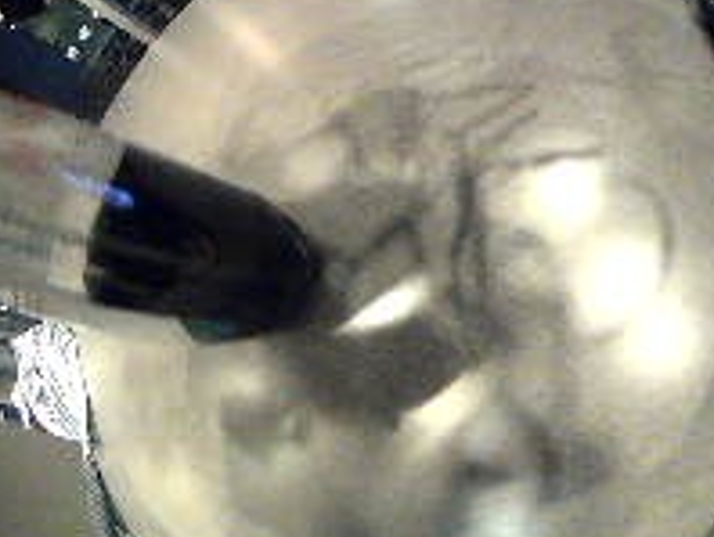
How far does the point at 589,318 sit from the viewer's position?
0.193 ft

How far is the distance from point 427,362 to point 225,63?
9.62 inches

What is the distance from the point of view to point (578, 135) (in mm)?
64

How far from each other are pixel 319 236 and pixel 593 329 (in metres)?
0.095

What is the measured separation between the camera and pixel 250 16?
0.164 metres

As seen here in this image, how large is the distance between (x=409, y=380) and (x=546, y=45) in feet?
0.450

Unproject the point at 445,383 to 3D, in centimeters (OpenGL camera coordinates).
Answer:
(2.5, -3.4, -7.4)

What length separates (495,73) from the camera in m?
0.078

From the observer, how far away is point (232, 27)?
0.170 m

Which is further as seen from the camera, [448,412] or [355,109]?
[355,109]

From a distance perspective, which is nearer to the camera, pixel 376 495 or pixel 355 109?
pixel 376 495

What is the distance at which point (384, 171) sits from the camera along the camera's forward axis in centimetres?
9.2

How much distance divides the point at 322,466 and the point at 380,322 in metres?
0.059

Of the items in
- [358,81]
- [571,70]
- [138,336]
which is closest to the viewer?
[571,70]

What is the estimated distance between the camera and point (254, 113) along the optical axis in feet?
0.439

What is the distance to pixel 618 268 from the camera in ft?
0.185

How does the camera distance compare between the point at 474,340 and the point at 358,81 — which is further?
the point at 358,81

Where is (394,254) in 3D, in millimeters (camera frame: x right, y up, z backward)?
(12, 5, -86)

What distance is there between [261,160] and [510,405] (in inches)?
5.49

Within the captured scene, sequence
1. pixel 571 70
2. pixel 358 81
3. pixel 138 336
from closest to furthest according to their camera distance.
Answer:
pixel 571 70 → pixel 358 81 → pixel 138 336

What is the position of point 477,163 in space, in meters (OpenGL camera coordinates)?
(0.038, 0.033, -0.078)

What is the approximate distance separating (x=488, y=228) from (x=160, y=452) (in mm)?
222

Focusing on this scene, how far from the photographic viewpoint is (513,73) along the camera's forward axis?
7.5 centimetres
